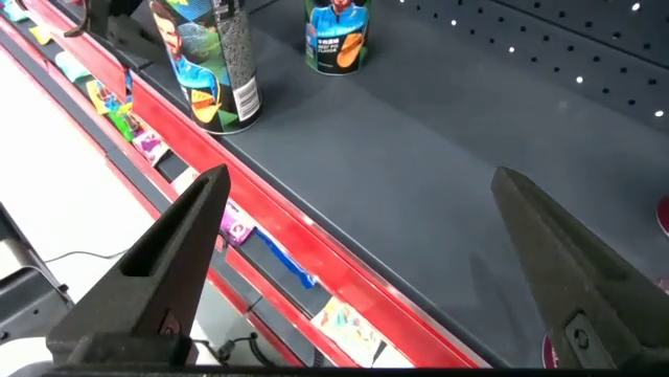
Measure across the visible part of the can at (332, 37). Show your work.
Actual size ≈ 5.9 cm
Edges: (306, 37), (367, 37)
Apparent size = 367 - 306 = 61 px
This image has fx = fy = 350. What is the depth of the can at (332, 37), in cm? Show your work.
Depth = focal length * actual size / apparent size = 350 * 5.9 / 61 = 33.9 cm
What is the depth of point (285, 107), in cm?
33.0
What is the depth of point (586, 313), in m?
0.076
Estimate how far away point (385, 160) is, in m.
0.294
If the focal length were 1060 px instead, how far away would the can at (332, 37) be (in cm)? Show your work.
Depth = focal length * actual size / apparent size = 1060 * 5.9 / 61 = 102.5 cm
